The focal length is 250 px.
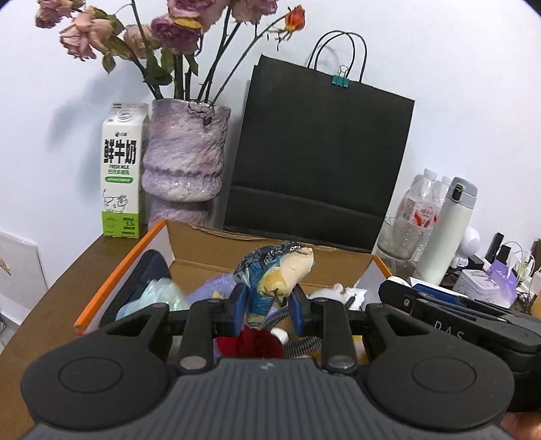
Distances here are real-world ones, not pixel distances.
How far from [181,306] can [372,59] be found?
517 mm

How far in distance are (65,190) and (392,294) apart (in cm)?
66.1

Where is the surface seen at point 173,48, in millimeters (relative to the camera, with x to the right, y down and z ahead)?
(-110, -207, 227)

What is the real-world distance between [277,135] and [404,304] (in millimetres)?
278

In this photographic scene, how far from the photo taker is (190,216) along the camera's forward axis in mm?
383

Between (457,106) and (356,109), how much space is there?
33.9 centimetres

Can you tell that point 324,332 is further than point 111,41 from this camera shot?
No

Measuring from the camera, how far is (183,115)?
307mm

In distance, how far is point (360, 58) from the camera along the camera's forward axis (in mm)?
387

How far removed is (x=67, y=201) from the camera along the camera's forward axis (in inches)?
18.34

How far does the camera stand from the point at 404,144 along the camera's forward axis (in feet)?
1.10

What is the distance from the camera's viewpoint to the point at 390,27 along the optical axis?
353mm

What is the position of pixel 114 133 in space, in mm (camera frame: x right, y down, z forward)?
(-243, -147, 327)

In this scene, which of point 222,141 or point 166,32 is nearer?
point 166,32

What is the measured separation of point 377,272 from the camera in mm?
350

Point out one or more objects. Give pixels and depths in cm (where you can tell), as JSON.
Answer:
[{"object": "red flower", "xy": [250, 341], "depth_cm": 17.6}, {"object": "dark case", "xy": [149, 270], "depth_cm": 23.9}, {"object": "milk carton", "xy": [122, 169], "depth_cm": 35.5}, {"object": "pale crinkled bag", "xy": [151, 298]}, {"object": "open orange cardboard box", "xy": [118, 270], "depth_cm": 21.6}, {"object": "black paper bag", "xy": [318, 156], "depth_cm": 36.0}]

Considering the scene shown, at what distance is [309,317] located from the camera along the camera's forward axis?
9.9 cm

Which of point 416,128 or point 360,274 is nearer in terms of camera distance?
point 360,274
